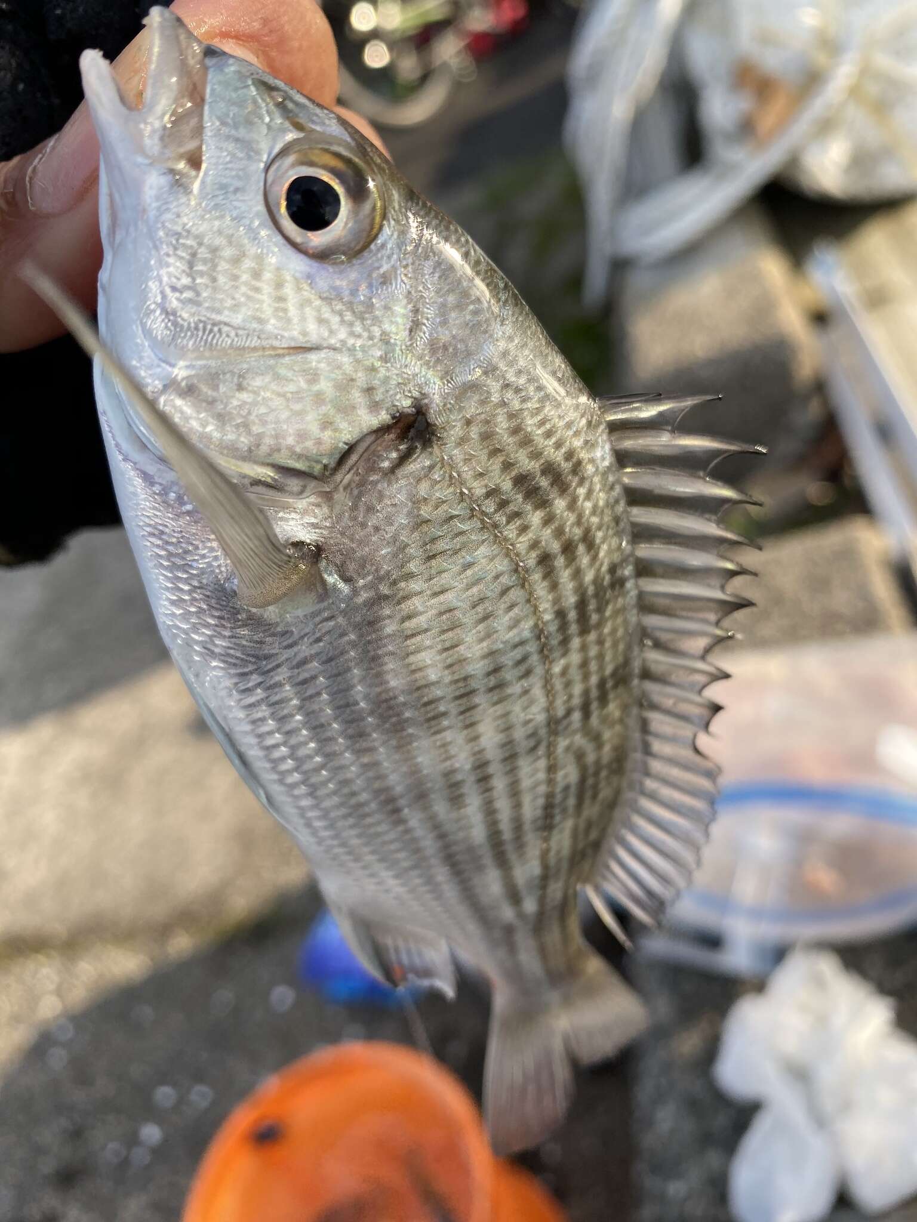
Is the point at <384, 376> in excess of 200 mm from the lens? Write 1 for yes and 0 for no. 0
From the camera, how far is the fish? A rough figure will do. 122 mm
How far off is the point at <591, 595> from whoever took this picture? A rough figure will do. 134 mm
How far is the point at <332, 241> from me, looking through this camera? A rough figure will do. 116 mm
